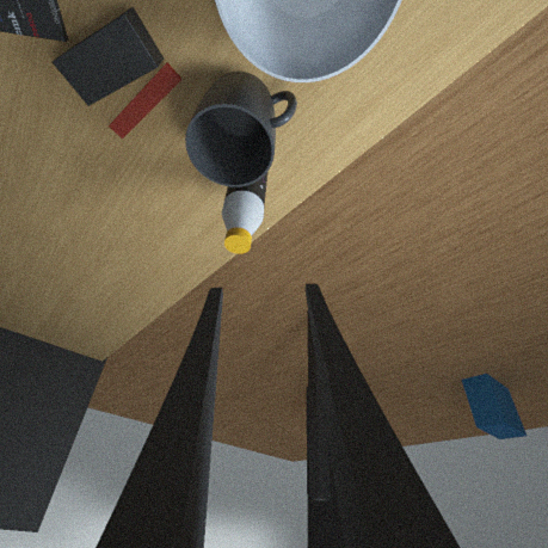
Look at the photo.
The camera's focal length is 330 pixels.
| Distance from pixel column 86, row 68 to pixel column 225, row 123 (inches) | 6.4 |
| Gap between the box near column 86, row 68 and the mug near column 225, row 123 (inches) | 2.2 |
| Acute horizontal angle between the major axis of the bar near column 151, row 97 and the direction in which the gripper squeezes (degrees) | 37 |
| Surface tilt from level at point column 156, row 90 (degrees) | 0 |
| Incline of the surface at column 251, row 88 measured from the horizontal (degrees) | 86 |
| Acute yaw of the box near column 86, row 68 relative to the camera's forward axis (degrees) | 64 |
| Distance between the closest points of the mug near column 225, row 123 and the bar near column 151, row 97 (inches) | 1.3 |
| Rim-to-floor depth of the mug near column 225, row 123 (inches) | 3.9 |
